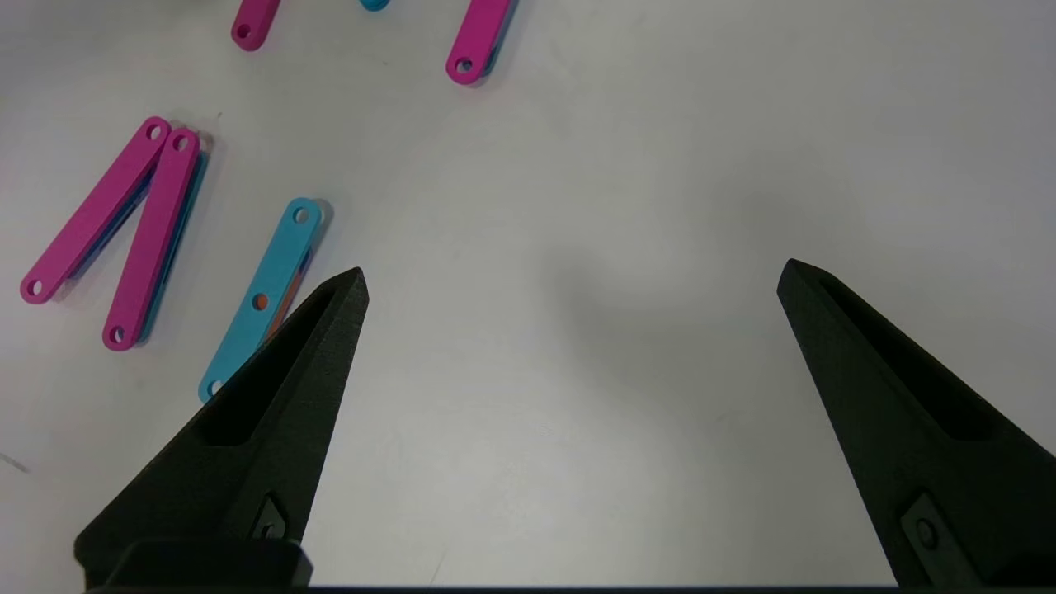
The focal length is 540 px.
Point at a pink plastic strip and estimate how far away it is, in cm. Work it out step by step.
Location: (170, 182)
Edges: (116, 350), (188, 129)
Apparent size = √((188 − 116)² + (350 − 129)²) = 232 px
True size ≈ 12.9 cm
Distance from the camera = focal length × true size / apparent size = 540 × 12.9 / 232 = 30.0 cm
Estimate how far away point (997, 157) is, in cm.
24.4
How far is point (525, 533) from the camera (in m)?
0.252
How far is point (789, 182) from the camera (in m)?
0.257
